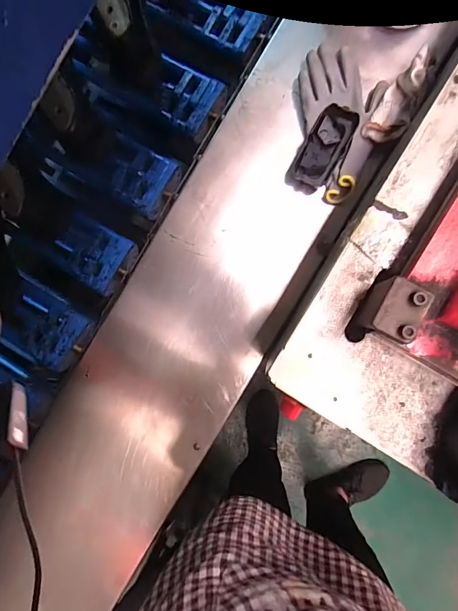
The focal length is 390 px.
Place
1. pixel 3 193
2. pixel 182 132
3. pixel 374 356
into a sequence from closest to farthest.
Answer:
pixel 374 356 < pixel 3 193 < pixel 182 132

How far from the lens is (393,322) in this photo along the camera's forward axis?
1.072ft

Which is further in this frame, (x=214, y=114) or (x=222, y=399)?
(x=214, y=114)

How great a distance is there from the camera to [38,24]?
0.677 ft

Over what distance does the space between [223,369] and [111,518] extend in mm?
275

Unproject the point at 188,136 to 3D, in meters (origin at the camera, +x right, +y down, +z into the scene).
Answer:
(-0.064, -0.263, 0.605)

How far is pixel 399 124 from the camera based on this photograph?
0.506 metres

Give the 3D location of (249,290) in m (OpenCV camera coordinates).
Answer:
(0.029, -0.021, 0.556)

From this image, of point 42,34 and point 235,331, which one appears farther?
point 235,331

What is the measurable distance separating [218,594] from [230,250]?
407mm

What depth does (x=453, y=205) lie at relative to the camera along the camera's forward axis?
13.37 inches

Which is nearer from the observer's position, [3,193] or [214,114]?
[3,193]

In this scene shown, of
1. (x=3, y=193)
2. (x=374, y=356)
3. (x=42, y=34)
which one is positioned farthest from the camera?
(x=3, y=193)

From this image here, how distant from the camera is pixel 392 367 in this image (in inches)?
15.05

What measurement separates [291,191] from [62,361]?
435 mm

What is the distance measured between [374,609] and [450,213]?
19.24 inches

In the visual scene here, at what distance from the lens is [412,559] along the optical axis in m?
1.285

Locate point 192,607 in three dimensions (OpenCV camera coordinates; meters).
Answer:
(-0.036, 0.296, 0.380)

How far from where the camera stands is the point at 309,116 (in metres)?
0.540

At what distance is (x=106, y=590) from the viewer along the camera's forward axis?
569mm

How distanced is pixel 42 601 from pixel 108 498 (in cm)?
17.1

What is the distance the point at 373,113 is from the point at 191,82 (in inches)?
11.12

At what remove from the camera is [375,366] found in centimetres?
38.4
